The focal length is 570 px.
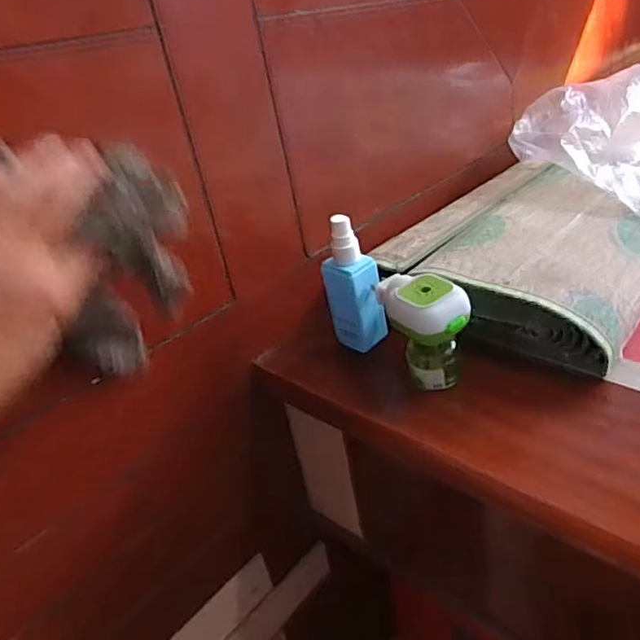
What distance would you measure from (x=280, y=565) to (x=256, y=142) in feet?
1.397

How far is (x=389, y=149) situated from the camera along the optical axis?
59.8cm

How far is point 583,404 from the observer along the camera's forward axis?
40.6cm

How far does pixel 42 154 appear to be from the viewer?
1.149 ft

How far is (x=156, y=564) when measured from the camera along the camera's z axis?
53.3 cm

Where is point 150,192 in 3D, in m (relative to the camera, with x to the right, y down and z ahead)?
(-0.096, -0.080, 0.363)

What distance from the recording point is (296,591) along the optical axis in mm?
671

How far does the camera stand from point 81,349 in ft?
1.387

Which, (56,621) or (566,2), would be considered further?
(566,2)

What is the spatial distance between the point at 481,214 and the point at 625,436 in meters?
0.291

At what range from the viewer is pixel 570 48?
2.661ft

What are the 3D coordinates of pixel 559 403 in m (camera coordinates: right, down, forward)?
(0.184, 0.062, 0.413)

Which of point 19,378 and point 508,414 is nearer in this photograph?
point 19,378

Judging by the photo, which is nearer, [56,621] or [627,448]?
[627,448]

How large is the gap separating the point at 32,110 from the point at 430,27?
39.6 cm

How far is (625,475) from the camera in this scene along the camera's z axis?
1.150ft

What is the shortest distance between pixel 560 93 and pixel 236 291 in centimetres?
48.3

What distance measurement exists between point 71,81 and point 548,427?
38.9 cm

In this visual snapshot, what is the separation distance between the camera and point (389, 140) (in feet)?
1.942

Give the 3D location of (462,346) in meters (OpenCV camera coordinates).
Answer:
(0.127, 0.021, 0.482)

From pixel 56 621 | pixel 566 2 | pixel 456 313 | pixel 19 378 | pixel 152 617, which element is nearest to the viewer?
pixel 19 378

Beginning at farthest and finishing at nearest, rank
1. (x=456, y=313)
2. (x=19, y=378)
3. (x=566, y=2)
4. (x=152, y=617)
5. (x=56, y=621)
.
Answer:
(x=566, y=2), (x=152, y=617), (x=56, y=621), (x=456, y=313), (x=19, y=378)

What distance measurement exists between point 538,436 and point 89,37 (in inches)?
15.58
